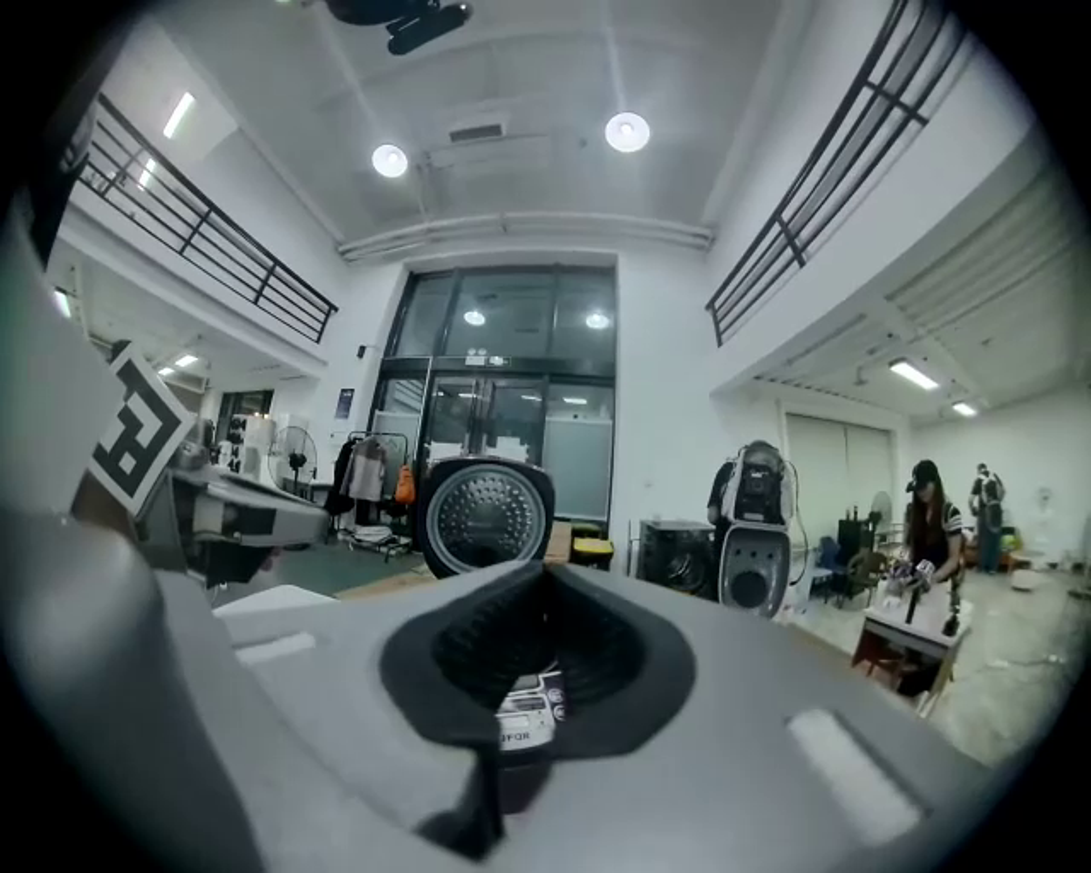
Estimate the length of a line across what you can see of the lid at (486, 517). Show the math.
Actual size ≈ 26.2 cm
Opposite edges: (416, 517), (553, 517)
Size in pixels = 553 - 416 = 137 px
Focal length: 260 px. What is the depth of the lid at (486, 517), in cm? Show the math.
Distance = focal length × actual size / size in pixels = 260 × 26.2 / 137 = 49.7 cm
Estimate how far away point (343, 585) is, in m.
1.73
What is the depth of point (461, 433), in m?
3.26
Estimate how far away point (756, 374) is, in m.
2.18
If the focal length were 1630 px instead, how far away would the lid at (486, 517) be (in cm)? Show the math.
Distance = focal length × actual size / size in pixels = 1630 × 26.2 / 137 = 311.7 cm
